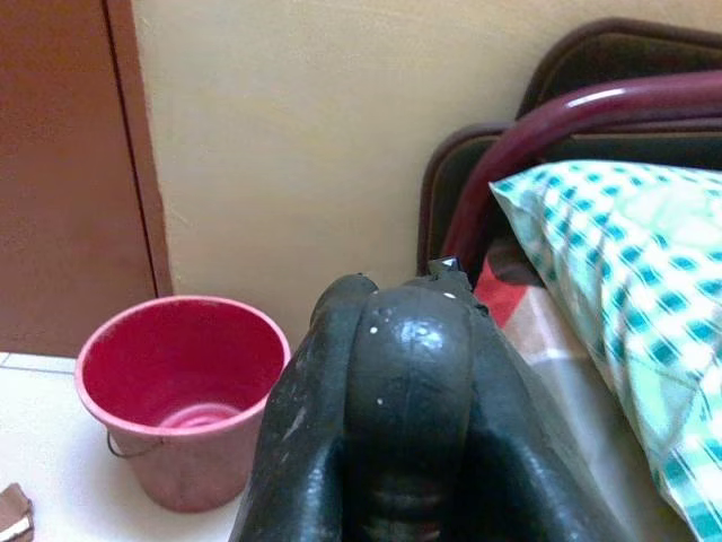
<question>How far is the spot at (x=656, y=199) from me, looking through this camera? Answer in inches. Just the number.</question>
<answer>15.6</answer>
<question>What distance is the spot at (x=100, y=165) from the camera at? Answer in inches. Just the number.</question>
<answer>28.0</answer>
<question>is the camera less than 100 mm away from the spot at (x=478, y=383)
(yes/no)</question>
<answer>yes</answer>
